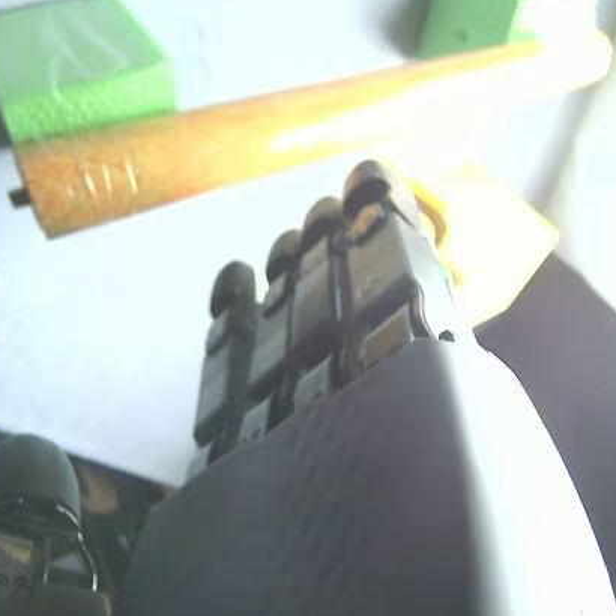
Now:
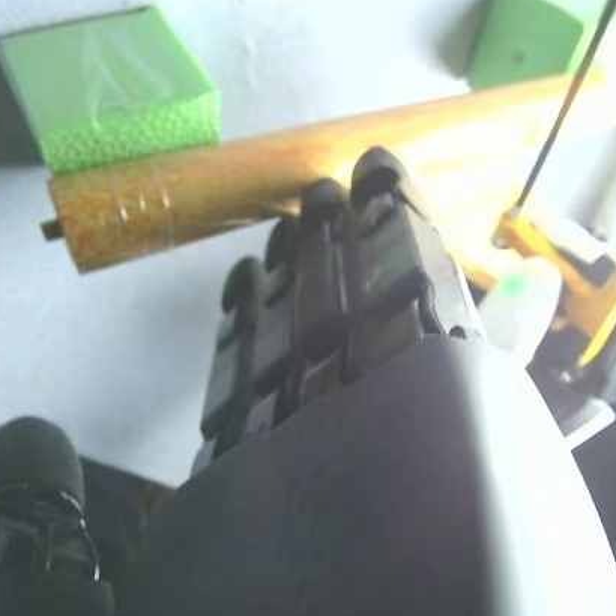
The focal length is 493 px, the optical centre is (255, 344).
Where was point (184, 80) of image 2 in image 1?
[139, 53]
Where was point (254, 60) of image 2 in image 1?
[211, 42]
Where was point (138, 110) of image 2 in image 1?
[97, 81]
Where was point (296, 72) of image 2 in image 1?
[252, 54]
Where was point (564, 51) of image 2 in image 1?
[503, 25]
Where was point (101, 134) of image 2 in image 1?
[62, 103]
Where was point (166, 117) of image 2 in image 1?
[124, 88]
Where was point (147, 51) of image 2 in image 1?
[105, 29]
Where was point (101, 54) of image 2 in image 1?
[61, 33]
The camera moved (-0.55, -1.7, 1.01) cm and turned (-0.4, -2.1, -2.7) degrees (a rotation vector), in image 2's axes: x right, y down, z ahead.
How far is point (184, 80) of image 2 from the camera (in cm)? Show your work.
Same point in image 1: (139, 53)
Lens distortion: small
With the camera's turn undone = (139, 53) rotated by (0.4, 2.1, 2.7) degrees = (171, 46)
Disparity in y = 46 - 80 = -34 px
Pixels from centre = 46 - 344 = -298 px
Depth = (focal length · move down - pixels from centre · move ahead) / disparity = (493 · (-1.7) - (-298) · 1.01) / (-34) = (-838.1 - (-300.98)) / (-34) = -537.12 / (-34) = 15.8 cm
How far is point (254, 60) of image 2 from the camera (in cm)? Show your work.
Same point in image 1: (211, 42)
Lens distortion: small
With the camera's turn undone = (211, 42) rotated by (0.4, 2.1, 2.7) degrees = (243, 37)
Disparity in y = 37 - 60 = -23 px
Pixels from centre = 37 - 344 = -307 px
Depth = (focal length · move down - pixels from centre · move ahead) / disparity = (493 · (-1.7) - (-307) · 1.01) / (-23) = (-838.1 - (-310.07)) / (-23) = -528.03 / (-23) = 23.0 cm
